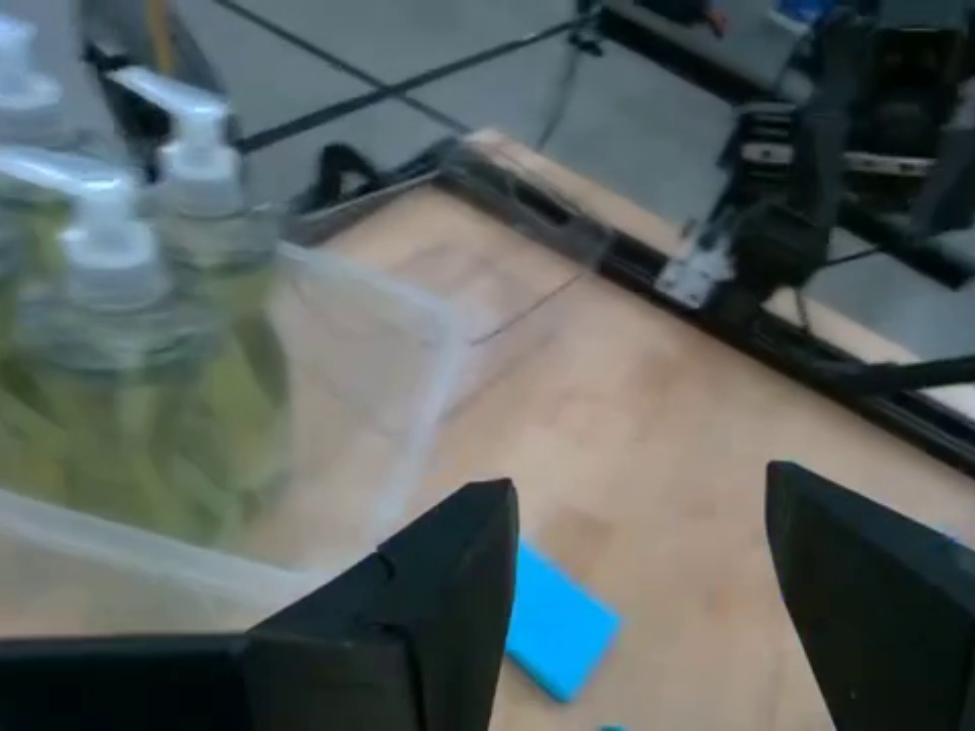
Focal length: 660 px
Question: If the photo were flipped upside down, which of the light-blue sponge or the yellow-green soap bottle at (218, 232) would end up nearer the bottom edge?
Answer: the yellow-green soap bottle

Question: Passing an item from the spot of the yellow-green soap bottle at (218, 232) to the spot of the light-blue sponge, which image direction does it move: left or right?
Answer: right

Question: Considering only the yellow-green soap bottle at (218, 232) and the light-blue sponge, is the light-blue sponge in the background or the foreground?
Answer: the background

Question: If you set aside whichever of the light-blue sponge and the yellow-green soap bottle at (218, 232) is farther from the camera, is the yellow-green soap bottle at (218, 232) what remains?
Answer: yes

Question: Someone faces the lens and wants the yellow-green soap bottle at (218, 232). Starting from the light-blue sponge, which way should they reach, their right or left?
Answer: right

Question: If you scatter-plot the objects' pixel coordinates on matplotlib's default y-up axes without inverting them, which of the yellow-green soap bottle at (218, 232) or the light-blue sponge is plotted higher?
Answer: the light-blue sponge

